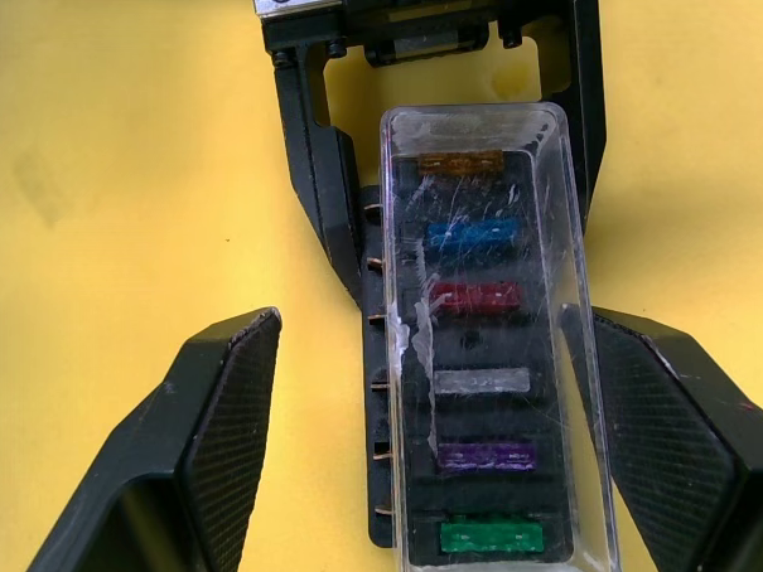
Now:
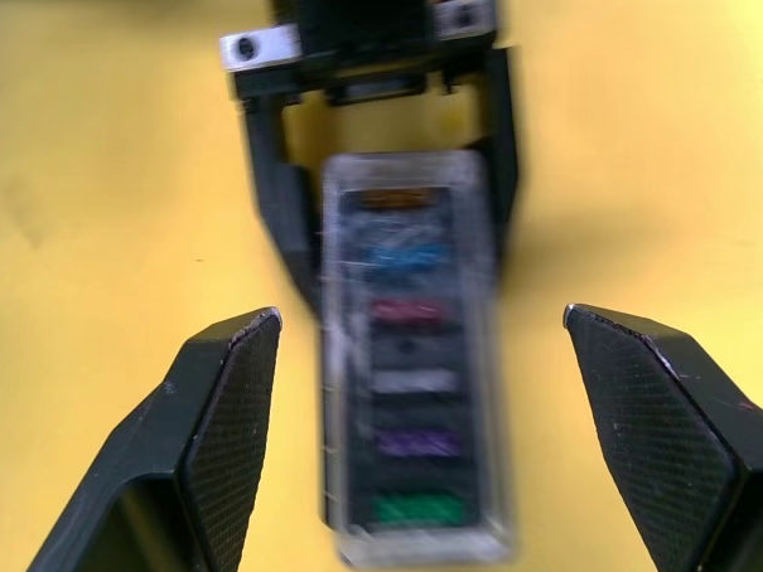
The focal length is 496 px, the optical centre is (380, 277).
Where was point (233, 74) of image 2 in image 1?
[266, 21]
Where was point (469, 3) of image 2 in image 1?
out of view
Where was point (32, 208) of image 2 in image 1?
[44, 184]
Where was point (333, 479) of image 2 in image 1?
[389, 498]
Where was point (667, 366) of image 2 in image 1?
on the gripper
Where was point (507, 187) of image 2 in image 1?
[586, 152]
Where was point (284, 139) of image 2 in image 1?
[324, 99]
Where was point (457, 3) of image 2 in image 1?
out of view
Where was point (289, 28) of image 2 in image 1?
out of view
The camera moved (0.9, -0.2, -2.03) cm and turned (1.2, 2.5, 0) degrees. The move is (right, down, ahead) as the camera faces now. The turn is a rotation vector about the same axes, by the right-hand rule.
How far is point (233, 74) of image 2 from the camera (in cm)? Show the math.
Match in image 1: (266, 21)
Lens distortion: small
Without the rotation = (266, 21) rotated by (-1.2, -2.5, 0) degrees = (244, 31)
Shift in y = 31 − 74 = -43 px
Pixels from centre = 31 − 277 = -246 px
Depth = (focal length × move down − pixels from centre × move ahead) / shift = (496 × (-0.2) − (-246) × (-2.03)) / (-43) = (-99.2 − 499.38) / (-43) = -598.58 / (-43) = 13.9 cm
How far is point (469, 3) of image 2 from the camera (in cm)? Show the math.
Match in image 1: out of view, so can't triangulate
Depth by eye ≈ 13.6 cm
